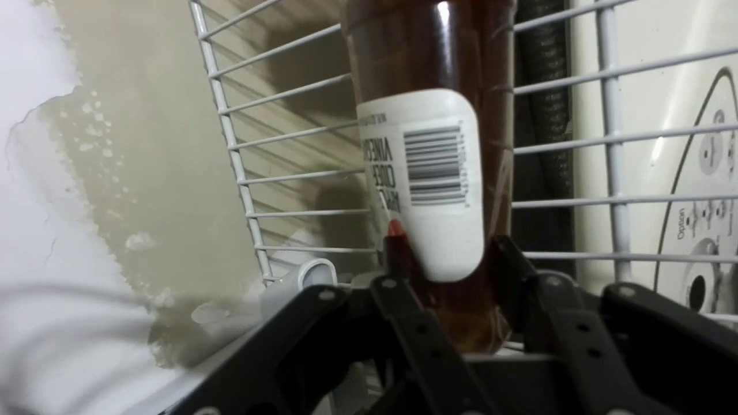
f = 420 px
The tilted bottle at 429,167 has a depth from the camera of 5.7 in.
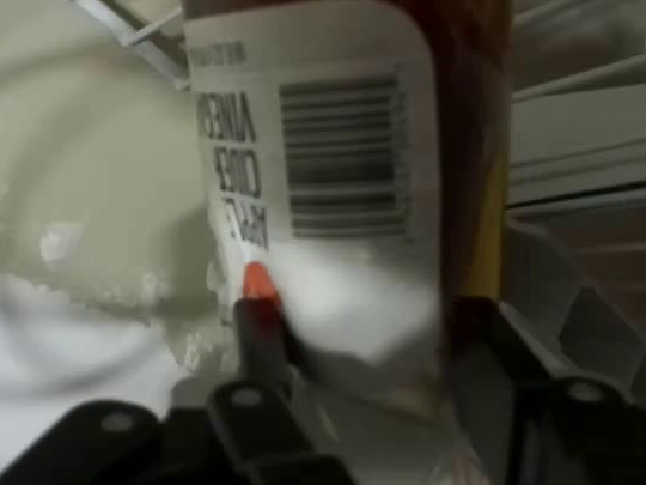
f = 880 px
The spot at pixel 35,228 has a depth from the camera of 12.0 in.
